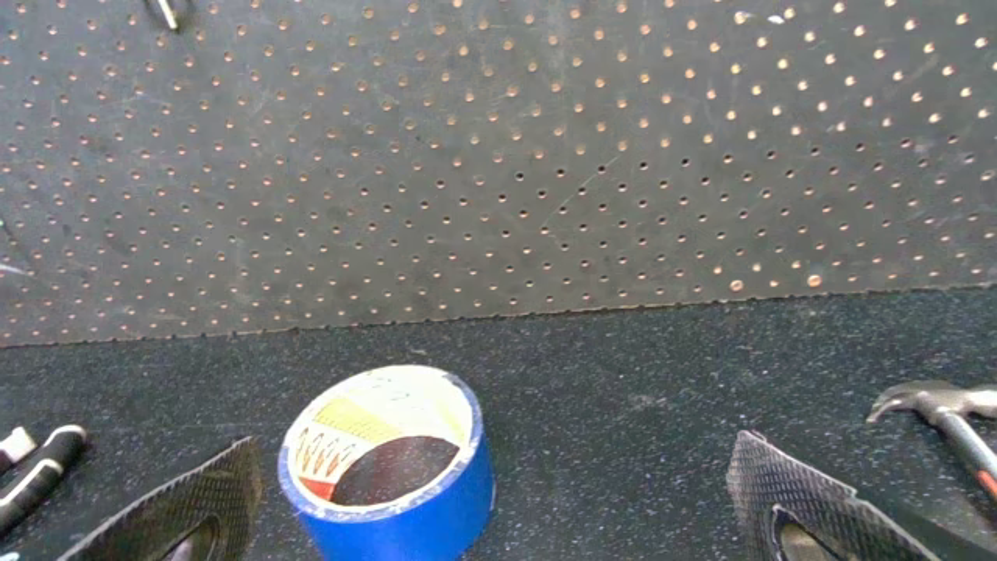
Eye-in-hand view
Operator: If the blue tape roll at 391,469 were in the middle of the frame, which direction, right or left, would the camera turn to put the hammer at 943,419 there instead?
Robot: right
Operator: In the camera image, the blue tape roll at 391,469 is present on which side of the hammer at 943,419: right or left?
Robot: left
